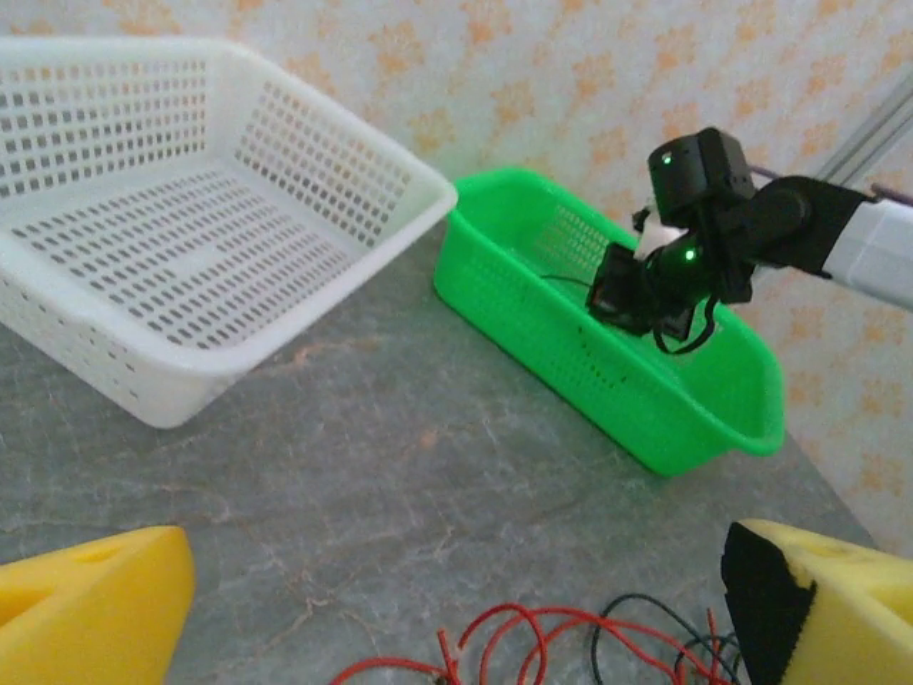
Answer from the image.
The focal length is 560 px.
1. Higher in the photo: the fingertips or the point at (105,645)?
the fingertips
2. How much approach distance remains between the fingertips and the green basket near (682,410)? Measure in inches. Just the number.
12.6
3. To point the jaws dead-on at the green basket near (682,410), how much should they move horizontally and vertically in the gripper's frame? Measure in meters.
0.184 to the right, then 0.175 down
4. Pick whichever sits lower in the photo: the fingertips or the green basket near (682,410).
the fingertips
